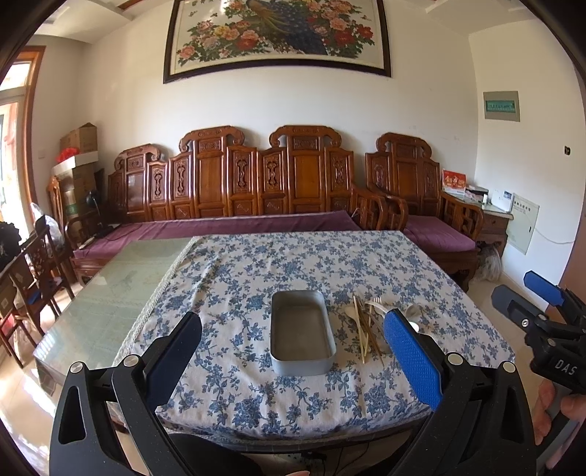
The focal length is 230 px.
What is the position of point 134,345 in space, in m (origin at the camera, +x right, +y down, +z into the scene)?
(-0.379, 0.232, 0.406)

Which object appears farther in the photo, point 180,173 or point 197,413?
point 180,173

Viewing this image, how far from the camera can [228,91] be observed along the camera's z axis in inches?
52.75

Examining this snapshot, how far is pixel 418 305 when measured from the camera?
1.806ft

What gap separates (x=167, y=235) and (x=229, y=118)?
96.4 centimetres

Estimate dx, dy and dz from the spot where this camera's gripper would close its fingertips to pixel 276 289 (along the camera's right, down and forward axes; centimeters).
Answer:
(-4.7, 8.1, 50.8)

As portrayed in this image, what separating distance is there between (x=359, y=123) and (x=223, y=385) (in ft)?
5.831

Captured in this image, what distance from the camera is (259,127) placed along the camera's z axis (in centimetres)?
148.3

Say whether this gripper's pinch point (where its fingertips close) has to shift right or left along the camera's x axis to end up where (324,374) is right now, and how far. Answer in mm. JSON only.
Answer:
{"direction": "right", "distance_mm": 61}

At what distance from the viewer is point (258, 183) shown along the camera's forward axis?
1.560 m

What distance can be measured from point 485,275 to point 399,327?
6.770 ft

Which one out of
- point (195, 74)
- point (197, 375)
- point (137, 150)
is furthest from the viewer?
point (137, 150)

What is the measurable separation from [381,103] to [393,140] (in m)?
0.321

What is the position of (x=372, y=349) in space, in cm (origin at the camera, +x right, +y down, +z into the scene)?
(17.3, 21.8, 43.6)

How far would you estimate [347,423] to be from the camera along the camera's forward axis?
0.293 metres

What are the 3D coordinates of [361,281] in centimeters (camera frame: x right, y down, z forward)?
(21.2, 9.8, 67.0)

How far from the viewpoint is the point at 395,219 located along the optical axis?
3.938ft

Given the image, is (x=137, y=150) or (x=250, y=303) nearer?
(x=250, y=303)

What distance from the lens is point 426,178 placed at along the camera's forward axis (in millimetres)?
1568

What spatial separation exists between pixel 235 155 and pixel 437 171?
5.419 ft

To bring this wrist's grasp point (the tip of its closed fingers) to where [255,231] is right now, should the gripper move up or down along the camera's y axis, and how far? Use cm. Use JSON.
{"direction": "up", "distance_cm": 13.9}

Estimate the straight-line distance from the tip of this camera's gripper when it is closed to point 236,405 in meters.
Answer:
0.323

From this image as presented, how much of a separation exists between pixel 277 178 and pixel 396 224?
879mm

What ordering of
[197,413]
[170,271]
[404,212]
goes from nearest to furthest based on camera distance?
1. [197,413]
2. [170,271]
3. [404,212]

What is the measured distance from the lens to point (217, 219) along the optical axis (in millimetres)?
1538

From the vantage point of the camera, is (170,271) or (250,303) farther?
(170,271)

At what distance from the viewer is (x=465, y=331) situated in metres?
0.434
